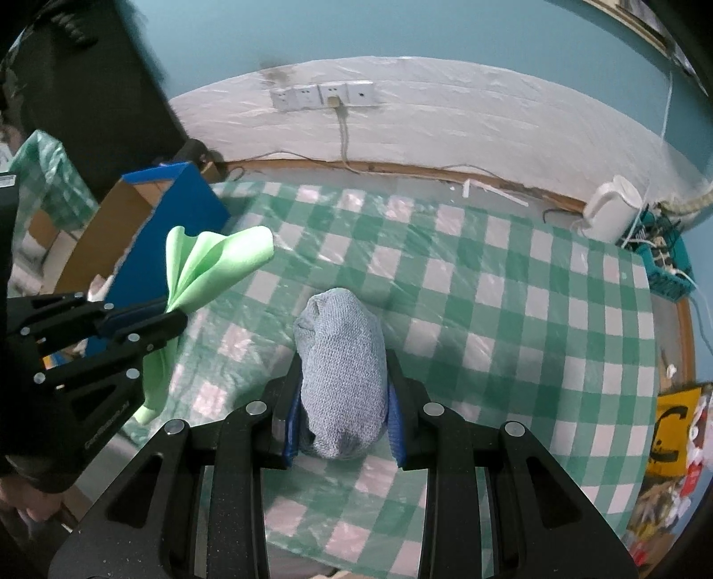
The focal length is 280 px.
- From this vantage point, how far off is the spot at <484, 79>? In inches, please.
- About 19.2 inches.
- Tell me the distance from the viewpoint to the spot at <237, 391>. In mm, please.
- About 254 millimetres.
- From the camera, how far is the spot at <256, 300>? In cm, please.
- About 29.6 centimetres.
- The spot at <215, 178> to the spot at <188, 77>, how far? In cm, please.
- About 47.5 centimetres.
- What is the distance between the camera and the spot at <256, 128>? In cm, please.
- About 86.2 centimetres.
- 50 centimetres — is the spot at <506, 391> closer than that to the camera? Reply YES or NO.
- YES.
